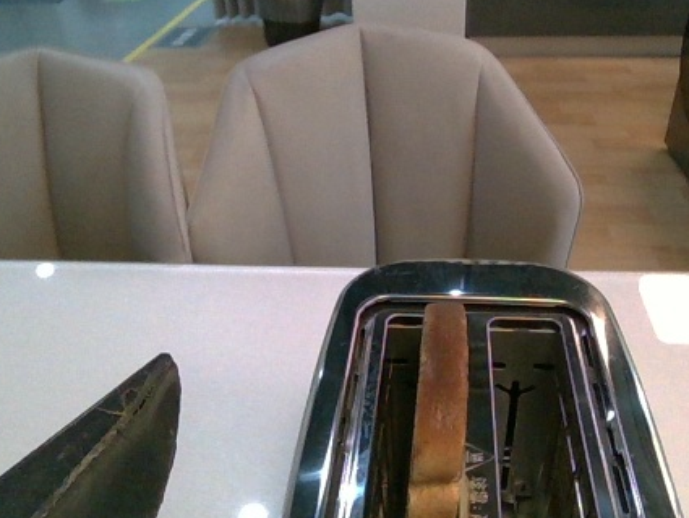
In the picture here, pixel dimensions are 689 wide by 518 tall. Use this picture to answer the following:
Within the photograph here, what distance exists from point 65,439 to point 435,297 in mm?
280

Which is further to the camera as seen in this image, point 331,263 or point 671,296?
point 331,263

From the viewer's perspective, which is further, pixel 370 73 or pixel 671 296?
pixel 370 73

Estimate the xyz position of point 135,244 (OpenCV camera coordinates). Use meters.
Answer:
(-0.254, -0.018, 0.807)

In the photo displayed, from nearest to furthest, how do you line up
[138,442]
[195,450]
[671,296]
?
[138,442] → [195,450] → [671,296]

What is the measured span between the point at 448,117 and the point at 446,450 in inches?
26.90

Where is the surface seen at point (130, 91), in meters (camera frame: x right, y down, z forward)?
(-0.260, -0.204, 0.799)

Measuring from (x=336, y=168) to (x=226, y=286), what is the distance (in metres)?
0.254

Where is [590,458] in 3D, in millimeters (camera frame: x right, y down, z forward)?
(104, 84, 268)

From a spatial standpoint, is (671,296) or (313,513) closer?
(313,513)

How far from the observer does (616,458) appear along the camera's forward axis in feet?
0.864

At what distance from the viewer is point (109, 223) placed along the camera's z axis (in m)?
0.845

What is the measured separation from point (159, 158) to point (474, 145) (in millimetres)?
405

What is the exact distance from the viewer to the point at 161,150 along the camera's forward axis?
788 mm

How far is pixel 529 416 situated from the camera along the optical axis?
14.59 inches

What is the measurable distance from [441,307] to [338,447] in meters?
0.075

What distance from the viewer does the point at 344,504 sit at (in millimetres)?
254

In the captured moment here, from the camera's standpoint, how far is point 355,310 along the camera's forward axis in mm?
348

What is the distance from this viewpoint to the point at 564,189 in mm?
802

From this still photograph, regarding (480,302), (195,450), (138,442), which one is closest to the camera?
(138,442)

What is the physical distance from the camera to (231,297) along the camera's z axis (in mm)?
693

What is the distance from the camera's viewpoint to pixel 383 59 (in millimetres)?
849

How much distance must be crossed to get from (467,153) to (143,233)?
0.430m
